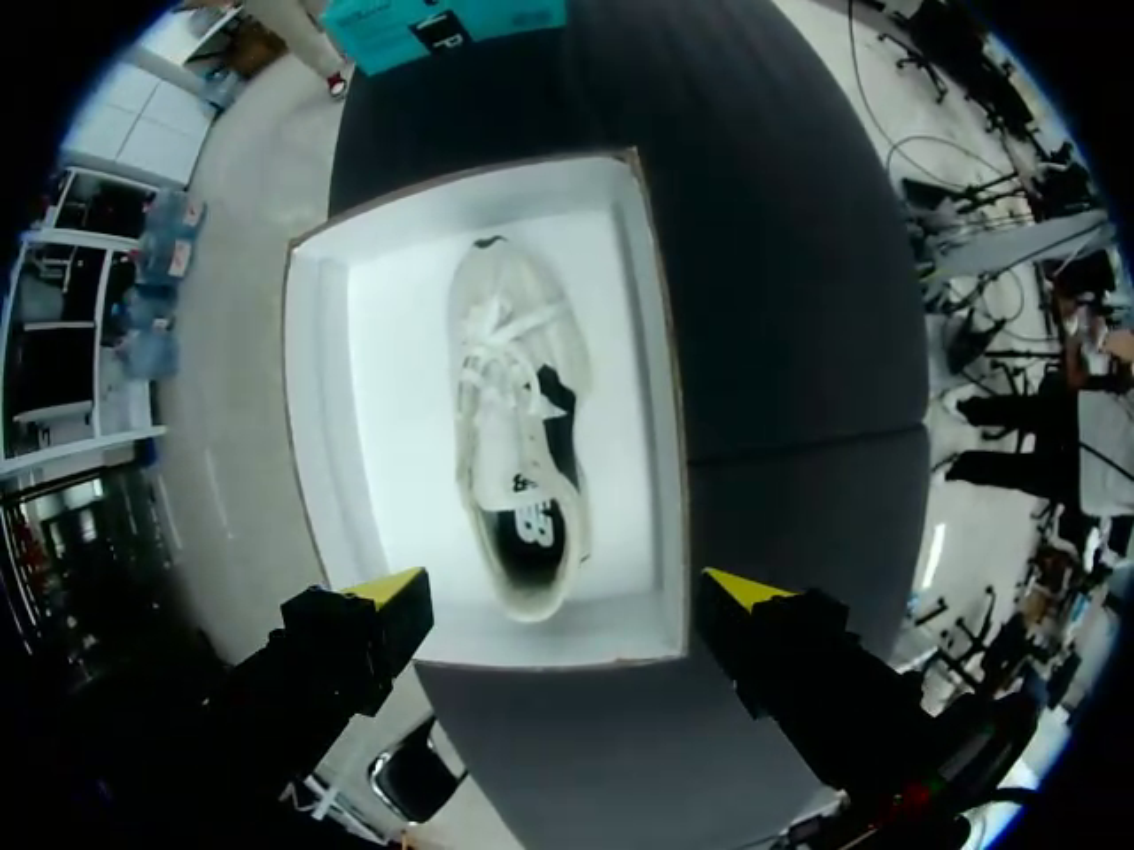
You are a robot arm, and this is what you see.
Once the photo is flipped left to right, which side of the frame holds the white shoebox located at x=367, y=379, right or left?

right

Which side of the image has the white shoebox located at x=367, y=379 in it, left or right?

left

